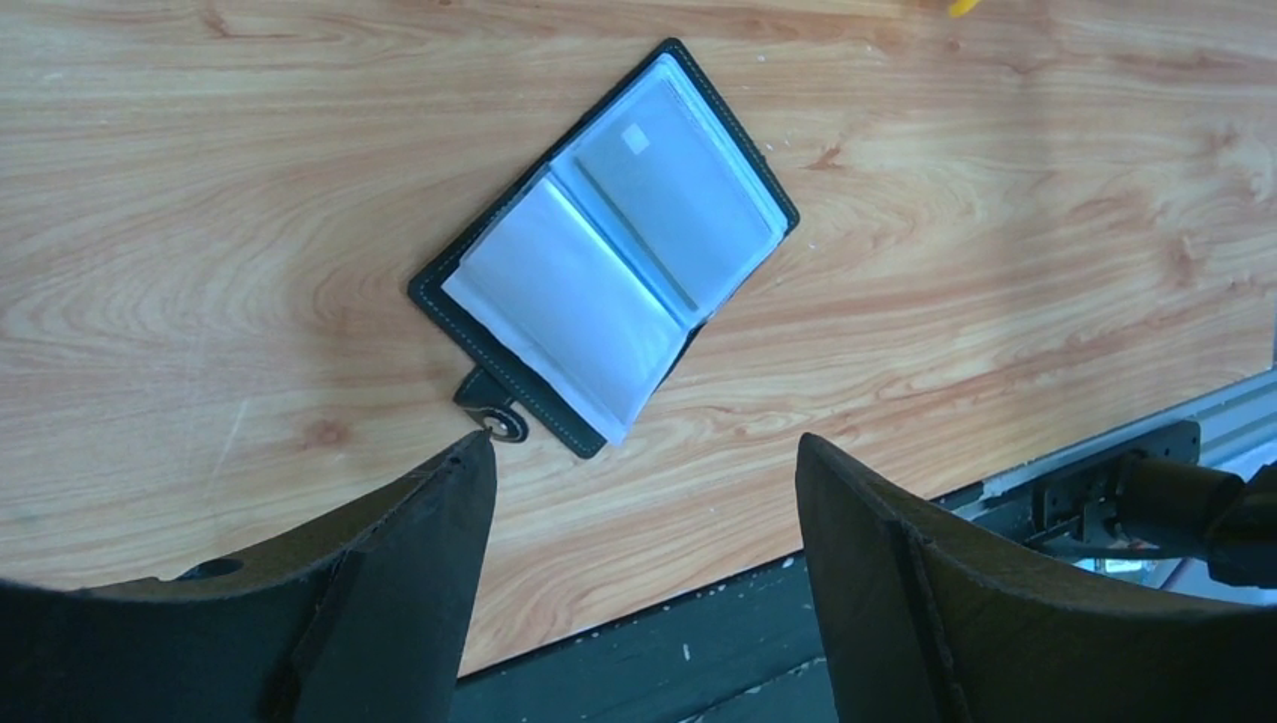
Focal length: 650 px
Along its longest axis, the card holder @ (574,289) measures 17 cm.
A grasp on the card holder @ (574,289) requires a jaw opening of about 10 cm.
